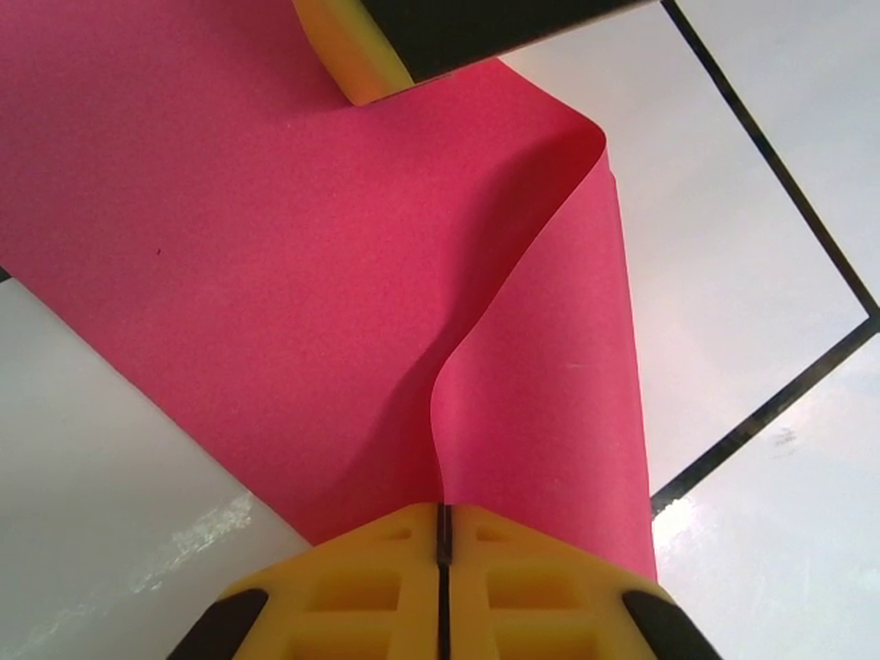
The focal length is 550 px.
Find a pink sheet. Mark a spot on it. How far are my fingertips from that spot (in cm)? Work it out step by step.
Where the fingertips would meet: pixel (445, 531), depth ~ 9.4 cm
Pink sheet: pixel (371, 301), depth ~ 10.2 cm
Forward = object depth - fingertip depth = 10.2 - 9.4 = 0.8 cm
Right of the fingertips ~ -1.4 cm
Down from the fingertips ~ -4.0 cm
Total distance = sqrt(forward**2 + right**2 + down**2) = sqrt(0.8**2 + (-1.4)**2 + (-4.0)**2) = 4.3 cm
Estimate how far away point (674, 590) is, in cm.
10.6
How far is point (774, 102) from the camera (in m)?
0.131
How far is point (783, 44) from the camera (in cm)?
13.4
